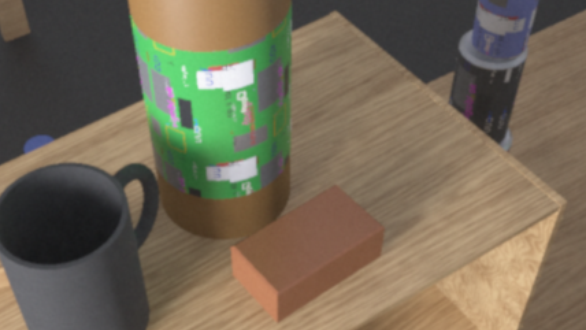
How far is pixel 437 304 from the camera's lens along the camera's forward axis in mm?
765

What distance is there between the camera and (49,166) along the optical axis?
0.485 metres

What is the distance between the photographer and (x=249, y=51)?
1.541 feet

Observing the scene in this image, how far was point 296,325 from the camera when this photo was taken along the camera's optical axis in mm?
532

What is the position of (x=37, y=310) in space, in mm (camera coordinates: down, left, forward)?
(78, 137, 468)

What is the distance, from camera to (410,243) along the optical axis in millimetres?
575

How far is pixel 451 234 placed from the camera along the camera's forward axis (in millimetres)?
579

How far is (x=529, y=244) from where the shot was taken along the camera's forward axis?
64.2cm

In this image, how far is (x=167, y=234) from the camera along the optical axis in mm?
577

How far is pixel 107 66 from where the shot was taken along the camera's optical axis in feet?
8.321
